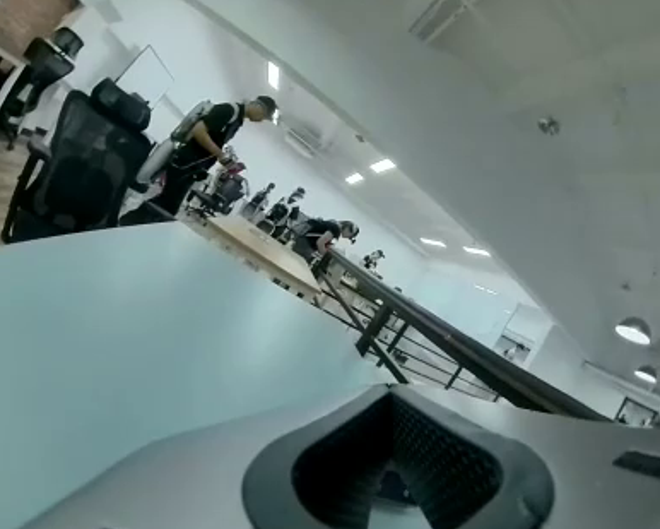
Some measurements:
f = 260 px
When you look at this picture and think about how far things are from the camera, which would you say is nearer, point x=441, y=163 or point x=342, y=355? Point x=342, y=355 is the nearer one.
Compute the depth of point x=435, y=38 in camera coordinates. I need it in centimeters. About 211 cm.
Tell me the distance from the camera to point x=621, y=288. I need it in centimeters. Roughly 240 cm from the viewpoint.
What's the z-distance of point x=486, y=142 from the camera? I need it in centimeters. The depth is 240 cm.
i need the depth for point x=503, y=173
I need it in centimeters. Close to 247 cm.
What is the depth value of point x=452, y=35? I need it in centimeters. 194 cm.
What's the distance between point x=621, y=288 and point x=441, y=163? I need it in centimeters. Looks like 357 cm.
